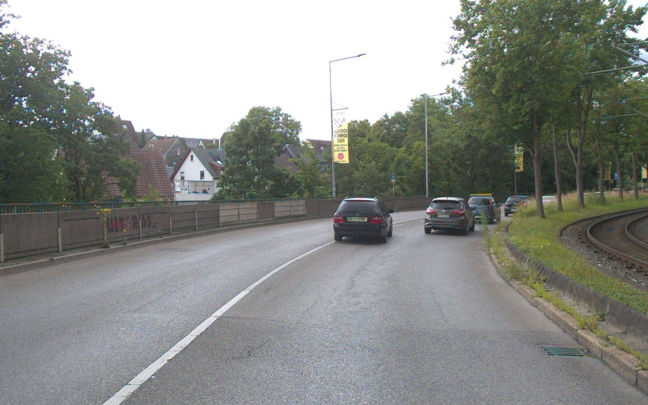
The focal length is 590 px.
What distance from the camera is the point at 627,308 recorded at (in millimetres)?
6853

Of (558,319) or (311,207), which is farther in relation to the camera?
(311,207)

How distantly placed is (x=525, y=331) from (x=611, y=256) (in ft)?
26.4

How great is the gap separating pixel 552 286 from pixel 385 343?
13.8 ft

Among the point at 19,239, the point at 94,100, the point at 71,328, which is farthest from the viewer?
the point at 94,100

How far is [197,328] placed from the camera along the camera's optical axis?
23.4ft

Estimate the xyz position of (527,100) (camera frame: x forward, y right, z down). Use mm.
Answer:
(26410, 9140, -4357)

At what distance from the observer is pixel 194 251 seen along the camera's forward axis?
16.3 metres

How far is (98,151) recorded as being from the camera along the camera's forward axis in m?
29.1

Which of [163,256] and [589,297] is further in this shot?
[163,256]

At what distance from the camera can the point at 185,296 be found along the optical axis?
9292 mm

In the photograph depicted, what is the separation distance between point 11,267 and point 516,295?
911cm

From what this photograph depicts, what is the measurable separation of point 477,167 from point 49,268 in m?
71.4

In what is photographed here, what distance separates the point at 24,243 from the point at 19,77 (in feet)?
35.1

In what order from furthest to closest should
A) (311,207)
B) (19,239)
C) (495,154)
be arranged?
(495,154) → (311,207) → (19,239)

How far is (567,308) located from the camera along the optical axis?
7.99 metres

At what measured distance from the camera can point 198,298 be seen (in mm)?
9108

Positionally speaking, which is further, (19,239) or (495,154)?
(495,154)

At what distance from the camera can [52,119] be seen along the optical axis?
2458 cm

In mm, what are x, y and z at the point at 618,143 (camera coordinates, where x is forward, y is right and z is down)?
(57084, 28566, -5441)

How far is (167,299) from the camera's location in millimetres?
8994

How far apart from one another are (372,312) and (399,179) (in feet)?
201

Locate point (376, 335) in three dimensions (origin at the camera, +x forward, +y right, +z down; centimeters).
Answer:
(699, 62, 150)
